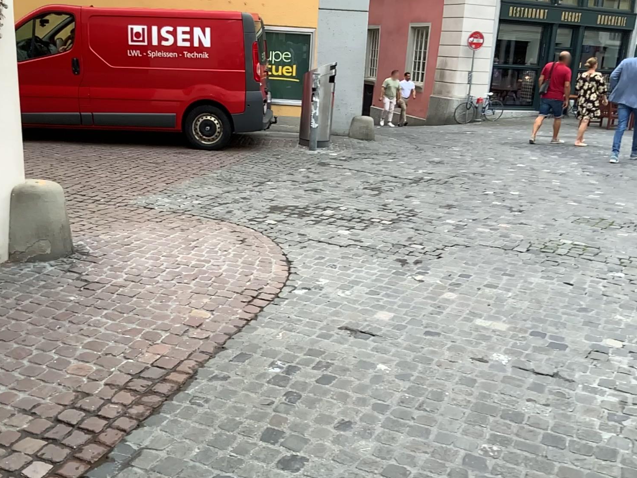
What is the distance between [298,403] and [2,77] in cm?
277

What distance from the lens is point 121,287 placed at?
162 inches

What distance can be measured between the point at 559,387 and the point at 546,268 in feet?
6.18

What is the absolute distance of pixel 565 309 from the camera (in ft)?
13.3

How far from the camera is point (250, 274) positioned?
4.54 m

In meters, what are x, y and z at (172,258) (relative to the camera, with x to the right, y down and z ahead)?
(-1.00, 0.13, 4.68)

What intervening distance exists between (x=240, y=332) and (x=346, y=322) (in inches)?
23.4

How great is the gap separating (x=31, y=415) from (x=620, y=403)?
2465mm

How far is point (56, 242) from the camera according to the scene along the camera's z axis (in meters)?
4.47

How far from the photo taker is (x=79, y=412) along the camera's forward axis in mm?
2772

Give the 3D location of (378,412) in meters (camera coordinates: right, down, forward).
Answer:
(0.25, 0.72, 2.85)

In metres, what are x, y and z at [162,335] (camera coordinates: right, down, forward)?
(-0.80, 0.50, 3.54)

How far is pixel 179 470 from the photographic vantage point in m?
2.44

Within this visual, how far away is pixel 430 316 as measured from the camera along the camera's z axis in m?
3.92

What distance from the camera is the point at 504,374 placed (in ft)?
10.5

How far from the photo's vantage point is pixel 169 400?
2937mm
